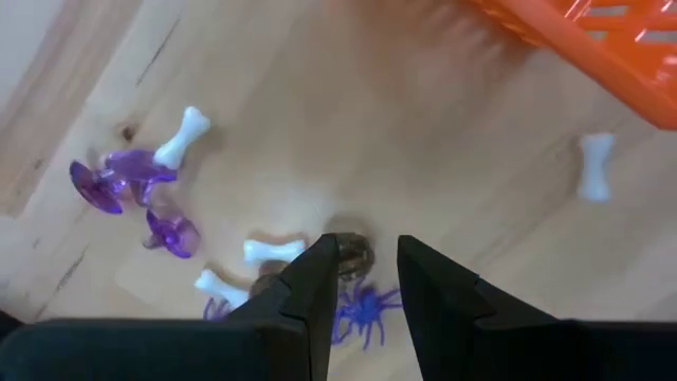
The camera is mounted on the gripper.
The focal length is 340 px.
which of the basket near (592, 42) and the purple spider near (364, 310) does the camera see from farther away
purple spider
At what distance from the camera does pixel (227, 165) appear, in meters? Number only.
0.131
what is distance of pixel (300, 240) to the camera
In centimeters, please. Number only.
14.1
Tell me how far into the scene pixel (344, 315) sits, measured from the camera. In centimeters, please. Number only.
15.5
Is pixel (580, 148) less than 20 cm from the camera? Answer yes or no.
yes
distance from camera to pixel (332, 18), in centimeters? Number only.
11.1
